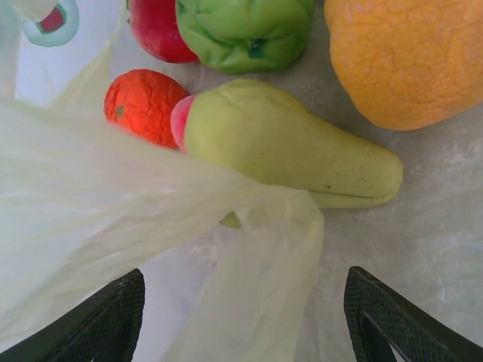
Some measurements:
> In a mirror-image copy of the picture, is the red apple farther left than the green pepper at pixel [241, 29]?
No
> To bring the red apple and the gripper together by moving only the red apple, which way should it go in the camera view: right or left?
Right
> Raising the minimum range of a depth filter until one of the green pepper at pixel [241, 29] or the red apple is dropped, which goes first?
The green pepper
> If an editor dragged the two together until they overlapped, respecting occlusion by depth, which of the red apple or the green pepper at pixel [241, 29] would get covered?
The red apple
